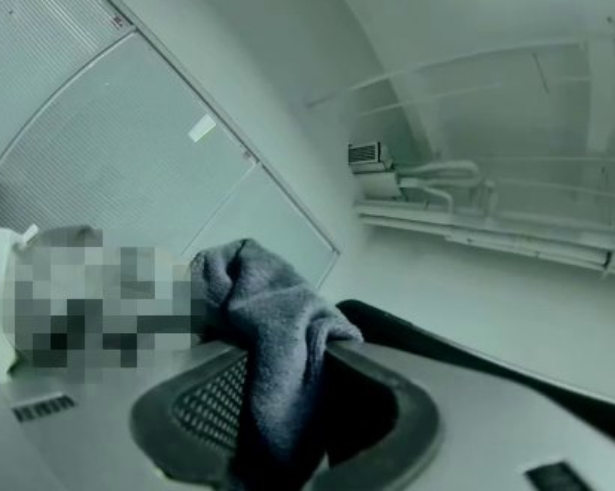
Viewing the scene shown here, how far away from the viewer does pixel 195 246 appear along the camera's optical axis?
122.0 cm

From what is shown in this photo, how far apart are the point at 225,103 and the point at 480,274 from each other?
2.078m

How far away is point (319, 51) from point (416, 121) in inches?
39.74

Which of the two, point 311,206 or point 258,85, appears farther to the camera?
point 311,206

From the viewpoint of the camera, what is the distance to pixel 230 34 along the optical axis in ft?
3.280

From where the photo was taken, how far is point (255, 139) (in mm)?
1302

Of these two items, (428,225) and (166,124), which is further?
(428,225)

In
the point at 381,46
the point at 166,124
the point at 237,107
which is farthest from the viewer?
the point at 381,46

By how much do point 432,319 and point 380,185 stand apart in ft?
3.764

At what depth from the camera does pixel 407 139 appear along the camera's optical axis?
1.933 meters

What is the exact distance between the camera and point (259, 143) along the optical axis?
1.328 m

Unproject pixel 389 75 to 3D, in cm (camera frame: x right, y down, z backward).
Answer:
(49.3, -96.8, -105.4)

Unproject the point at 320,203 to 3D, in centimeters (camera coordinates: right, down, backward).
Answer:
(10.9, -33.6, -175.4)

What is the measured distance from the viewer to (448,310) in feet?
4.737

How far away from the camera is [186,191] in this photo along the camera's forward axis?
3.693 feet

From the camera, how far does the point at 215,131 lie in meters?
1.147

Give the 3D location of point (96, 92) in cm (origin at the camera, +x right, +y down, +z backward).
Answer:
(-105.1, -75.1, -68.6)

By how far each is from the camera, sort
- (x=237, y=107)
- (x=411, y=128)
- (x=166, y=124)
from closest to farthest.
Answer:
(x=166, y=124), (x=237, y=107), (x=411, y=128)

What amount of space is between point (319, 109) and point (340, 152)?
393mm

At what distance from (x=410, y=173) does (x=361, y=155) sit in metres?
0.441

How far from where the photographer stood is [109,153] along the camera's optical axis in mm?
820

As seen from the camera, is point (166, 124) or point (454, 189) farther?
point (454, 189)

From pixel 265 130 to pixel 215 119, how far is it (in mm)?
340
